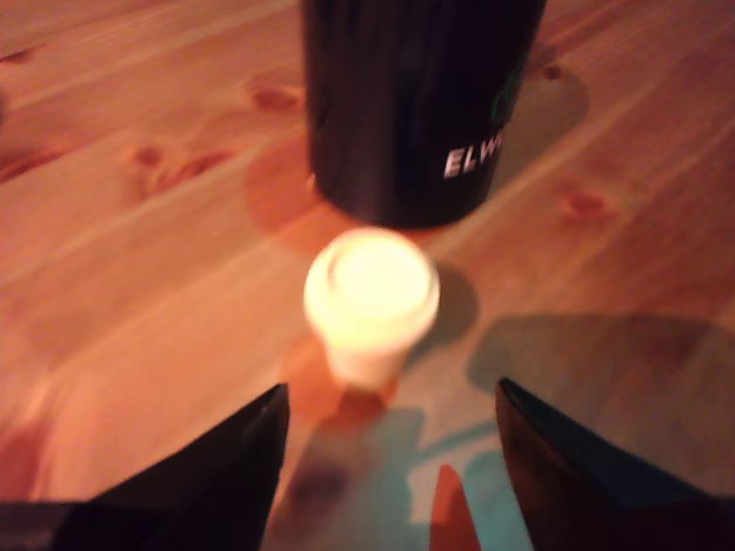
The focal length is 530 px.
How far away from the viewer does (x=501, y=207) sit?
22.5 centimetres

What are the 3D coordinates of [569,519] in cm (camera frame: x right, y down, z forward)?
(3.5, 4.2, 9.2)

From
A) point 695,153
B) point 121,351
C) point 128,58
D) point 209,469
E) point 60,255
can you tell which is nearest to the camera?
point 209,469

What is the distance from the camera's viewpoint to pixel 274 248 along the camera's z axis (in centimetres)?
20.3

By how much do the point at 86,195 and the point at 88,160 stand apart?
0.87 inches

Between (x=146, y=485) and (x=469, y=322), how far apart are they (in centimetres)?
12.5

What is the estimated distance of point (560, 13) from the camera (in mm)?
337

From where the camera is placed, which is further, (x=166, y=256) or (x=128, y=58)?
(x=128, y=58)

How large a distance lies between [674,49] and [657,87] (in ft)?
0.158

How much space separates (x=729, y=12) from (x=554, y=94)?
18.0cm

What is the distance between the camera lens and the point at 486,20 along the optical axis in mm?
152

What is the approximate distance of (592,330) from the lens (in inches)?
7.39

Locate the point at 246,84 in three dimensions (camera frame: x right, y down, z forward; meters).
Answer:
(-0.061, -0.097, 0.270)

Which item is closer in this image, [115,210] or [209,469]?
[209,469]

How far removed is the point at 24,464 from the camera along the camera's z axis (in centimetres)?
14.9

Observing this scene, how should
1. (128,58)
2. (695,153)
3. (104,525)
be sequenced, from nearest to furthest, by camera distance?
1. (104,525)
2. (695,153)
3. (128,58)

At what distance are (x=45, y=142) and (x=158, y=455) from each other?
15.8 centimetres

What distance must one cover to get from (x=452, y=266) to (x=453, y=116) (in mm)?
56

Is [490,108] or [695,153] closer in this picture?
[490,108]

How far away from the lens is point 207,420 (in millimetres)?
160

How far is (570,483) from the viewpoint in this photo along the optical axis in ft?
0.299

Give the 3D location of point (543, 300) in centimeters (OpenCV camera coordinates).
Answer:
(6.4, 0.9, 19.5)

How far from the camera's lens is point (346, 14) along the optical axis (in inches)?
6.14
